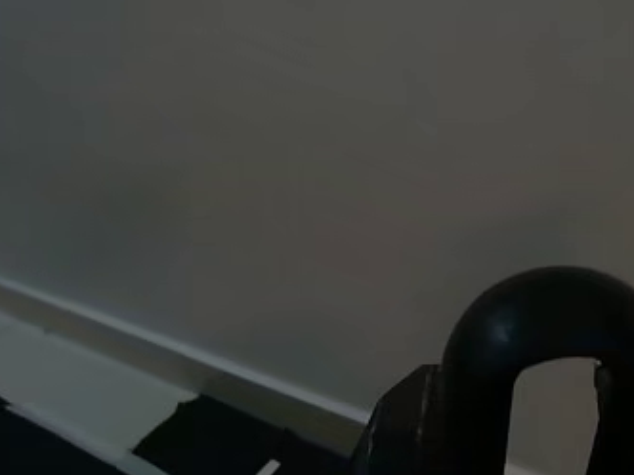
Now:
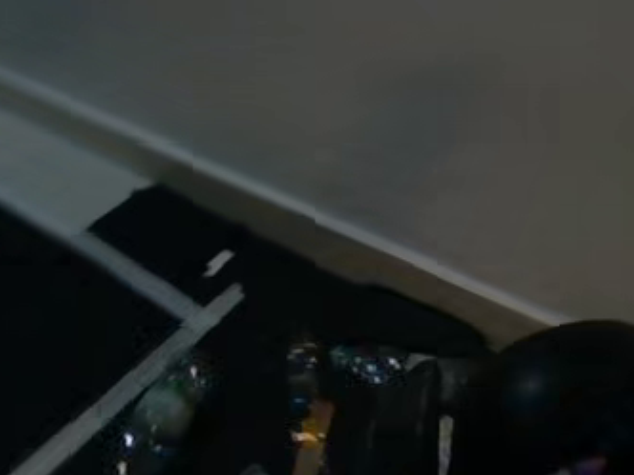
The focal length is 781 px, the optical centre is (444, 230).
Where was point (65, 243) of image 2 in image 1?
[113, 465]
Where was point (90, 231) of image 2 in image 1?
[136, 452]
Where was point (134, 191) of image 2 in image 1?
[179, 405]
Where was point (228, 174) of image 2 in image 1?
[269, 381]
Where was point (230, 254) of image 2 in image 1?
[276, 464]
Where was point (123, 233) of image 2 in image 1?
[167, 451]
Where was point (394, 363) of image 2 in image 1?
out of view
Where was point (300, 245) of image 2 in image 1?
[347, 448]
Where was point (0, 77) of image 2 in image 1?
[51, 303]
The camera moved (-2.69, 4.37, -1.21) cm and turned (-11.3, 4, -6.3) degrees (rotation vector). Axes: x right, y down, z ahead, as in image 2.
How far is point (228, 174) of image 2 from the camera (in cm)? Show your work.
In image 1: (269, 381)
Lens distortion: small
With the camera's turn undone = (269, 381) rotated by (11.3, -4, 6.3) degrees = (207, 204)
Shift in y = 204 - 174 = 30 px
Pixels from centre = 204 - 230 = -26 px
Depth = (focal length × move down - pixels from centre × move ahead) / shift = (781 × 4.37 - (-26) × (-1.21)) / 30 = (3412.97 - 31.46) / 30 = 3381.51 / 30 = 112.7 cm
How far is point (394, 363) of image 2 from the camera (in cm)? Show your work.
In image 1: out of view, so can't triangulate
Depth ≈ 92.6 cm
